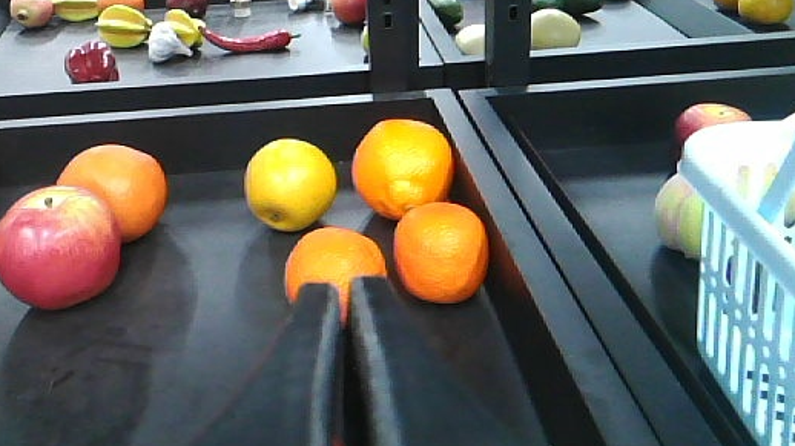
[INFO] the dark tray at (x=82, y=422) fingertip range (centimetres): 42.8
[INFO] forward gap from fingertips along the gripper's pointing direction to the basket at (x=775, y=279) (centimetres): 20.0
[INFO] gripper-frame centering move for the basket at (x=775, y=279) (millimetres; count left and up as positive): [-203, -117]
